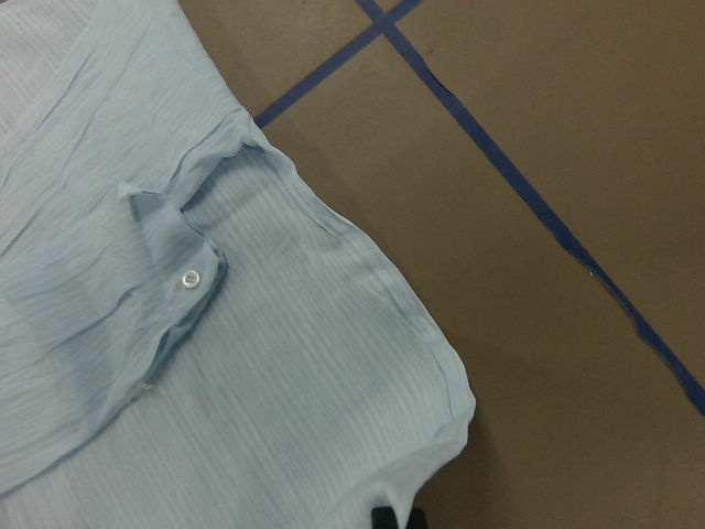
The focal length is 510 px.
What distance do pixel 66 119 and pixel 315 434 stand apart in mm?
296

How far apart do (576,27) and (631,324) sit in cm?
19.1

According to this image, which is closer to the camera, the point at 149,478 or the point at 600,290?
the point at 600,290

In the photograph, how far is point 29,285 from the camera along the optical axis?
1.193 feet

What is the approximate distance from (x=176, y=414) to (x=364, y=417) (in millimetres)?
125

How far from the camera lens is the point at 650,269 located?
298 millimetres

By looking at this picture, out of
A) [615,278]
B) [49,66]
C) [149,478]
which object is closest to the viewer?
[615,278]

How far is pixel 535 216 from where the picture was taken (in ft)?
1.032

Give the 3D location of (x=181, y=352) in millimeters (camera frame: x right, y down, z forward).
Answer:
(-116, 60, 341)

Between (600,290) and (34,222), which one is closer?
(600,290)

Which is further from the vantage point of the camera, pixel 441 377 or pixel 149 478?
pixel 149 478

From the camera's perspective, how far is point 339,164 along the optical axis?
0.342 metres

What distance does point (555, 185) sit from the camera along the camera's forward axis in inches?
12.41

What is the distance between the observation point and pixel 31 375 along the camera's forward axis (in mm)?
355

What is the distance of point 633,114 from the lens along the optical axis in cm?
31.4

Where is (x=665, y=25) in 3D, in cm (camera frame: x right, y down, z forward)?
(19.6, -14.9, 31.8)

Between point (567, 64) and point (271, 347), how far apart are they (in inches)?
10.35

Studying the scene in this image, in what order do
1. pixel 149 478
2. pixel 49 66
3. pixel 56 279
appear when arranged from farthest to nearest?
pixel 49 66
pixel 56 279
pixel 149 478

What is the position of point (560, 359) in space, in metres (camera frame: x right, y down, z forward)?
(0.122, 0.057, 0.300)

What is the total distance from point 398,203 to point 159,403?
207 mm

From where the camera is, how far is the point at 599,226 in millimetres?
307

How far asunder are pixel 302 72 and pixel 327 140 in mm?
55

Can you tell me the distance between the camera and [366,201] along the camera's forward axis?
0.335m
